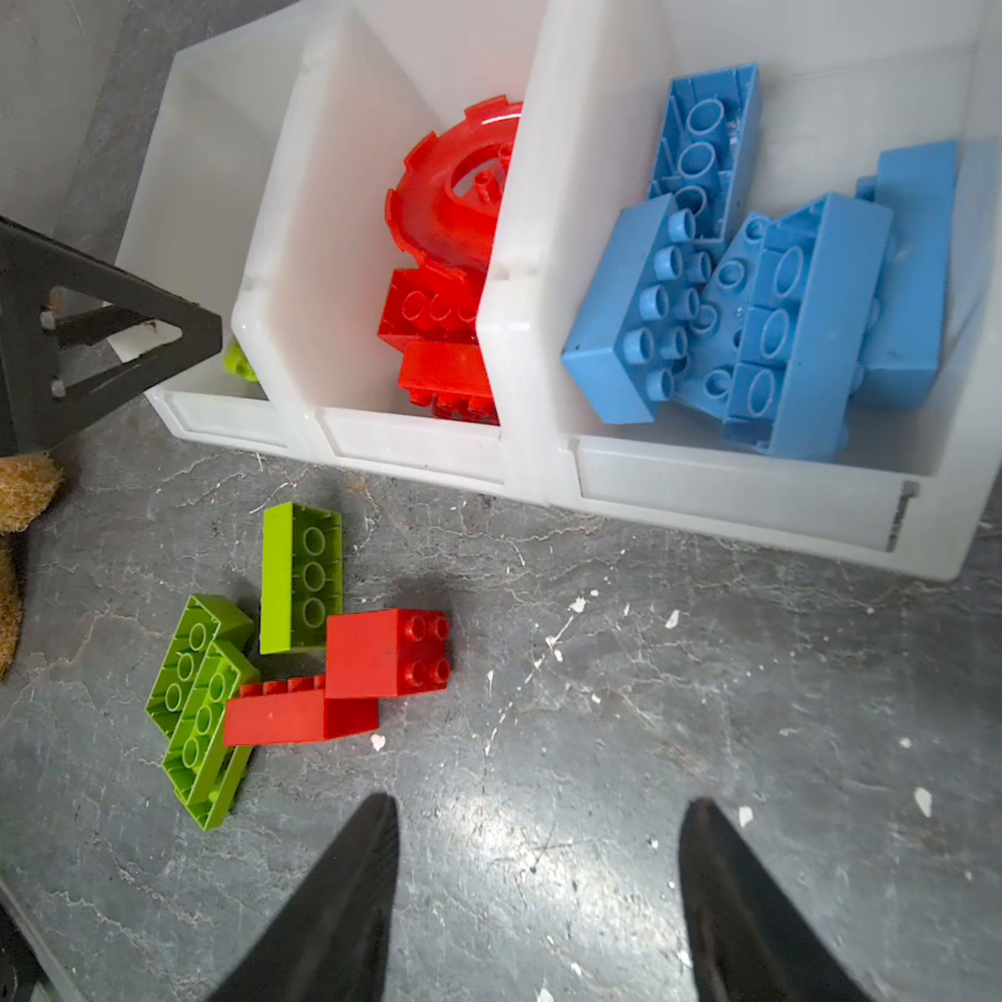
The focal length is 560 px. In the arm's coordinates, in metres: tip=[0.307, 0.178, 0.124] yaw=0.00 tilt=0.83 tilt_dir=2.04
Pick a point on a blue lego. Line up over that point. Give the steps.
Blue lego: at (627, 336)
Where the gripper would land: (698, 742)
Error right in the picture ≈ 0.002 m
Error up in the picture ≈ 0.108 m
Picture right, in the arm's axes = (cos(yaw), sin(yaw)) = (cos(0.00), sin(0.00)) = (1.000, 0.000)
Picture up, in the arm's axes = (-sin(yaw), cos(yaw)) = (0.000, 1.000)
Move = error right * picture right + error up * picture up = 0.002 * (1.000, 0.000) + 0.108 * (0.000, 1.000) = (0.002, 0.108) m
New position = tip + move = (0.307, 0.178) + (0.002, 0.108) = (0.309, 0.286) m
Length of the move = sqrt(0.002^2 + 0.108^2) = 0.108 m
Lined up before the move (within 0.02 m)? 0.108 >= 0.02, so no
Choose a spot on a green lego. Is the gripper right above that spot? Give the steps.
Green lego: at (299, 530)
Where the gripper would land: (698, 742)
Error right in the picture ≈ -0.173 m
Error up in the picture ≈ 0.079 m
Picture right, in the arm's axes = (cos(yaw), sin(yaw)) = (cos(0.00), sin(0.00)) = (1.000, 0.000)
Picture up, in the arm's axes = (-sin(yaw), cos(yaw)) = (0.000, 1.000)
Move = error right * picture right + error up * picture up = -0.173 * (1.000, 0.000) + 0.079 * (0.000, 1.000) = (-0.173, 0.079) m
New position = tip + move = (0.307, 0.178) + (-0.173, 0.079) = (0.134, 0.257) m
Length of the move = sqrt((-0.173)^2 + 0.079^2) = 0.190 m
Lined up (within 0.02 m)? 0.190 >= 0.02, so no
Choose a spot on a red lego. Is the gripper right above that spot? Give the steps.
Red lego: at (387, 649)
Where the gripper would land: (698, 742)
Error right in the picture ≈ -0.110 m
Error up in the picture ≈ 0.029 m
Picture right, in the arm's axes = (cos(yaw), sin(yaw)) = (cos(0.00), sin(0.00)) = (1.000, 0.000)
Picture up, in the arm's axes = (-sin(yaw), cos(yaw)) = (0.000, 1.000)
Move = error right * picture right + error up * picture up = -0.110 * (1.000, 0.000) + 0.029 * (0.000, 1.000) = (-0.110, 0.029) m
New position = tip + move = (0.307, 0.178) + (-0.110, 0.029) = (0.197, 0.207) m
Length of the move = sqrt((-0.110)^2 + 0.029^2) = 0.114 m
Lined up (within 0.02 m)? 0.114 >= 0.02, so no
